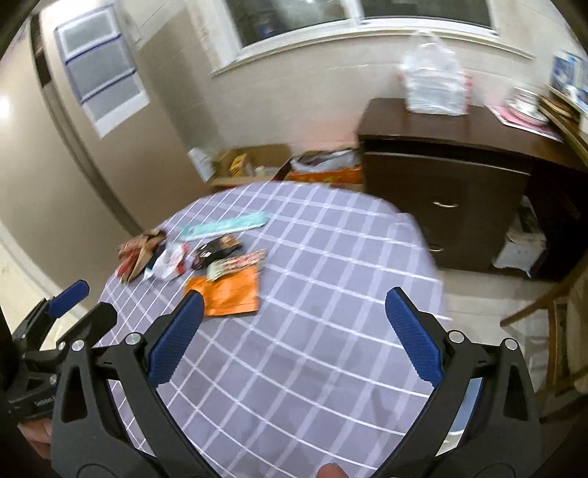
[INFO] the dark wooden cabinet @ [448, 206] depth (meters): 0.62
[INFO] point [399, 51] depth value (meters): 0.64
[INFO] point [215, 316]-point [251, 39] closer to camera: point [215, 316]
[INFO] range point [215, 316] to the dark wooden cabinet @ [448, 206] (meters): 0.72
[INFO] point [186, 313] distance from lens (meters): 0.09
